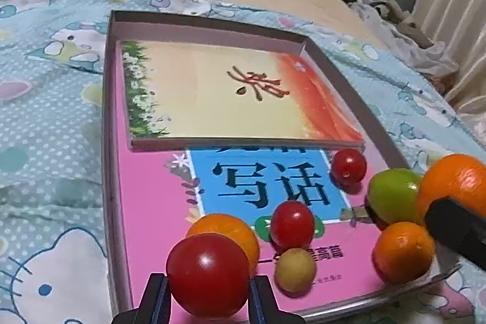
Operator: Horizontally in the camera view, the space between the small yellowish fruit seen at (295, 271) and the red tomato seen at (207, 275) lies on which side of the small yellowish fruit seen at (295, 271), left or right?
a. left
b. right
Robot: a. left
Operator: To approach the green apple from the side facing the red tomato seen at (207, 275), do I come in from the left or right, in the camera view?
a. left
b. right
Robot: a. left
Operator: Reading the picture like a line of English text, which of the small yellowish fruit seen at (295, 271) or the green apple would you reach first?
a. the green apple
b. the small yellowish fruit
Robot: b. the small yellowish fruit
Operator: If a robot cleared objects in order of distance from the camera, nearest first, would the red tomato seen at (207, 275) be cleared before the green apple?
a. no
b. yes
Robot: b. yes
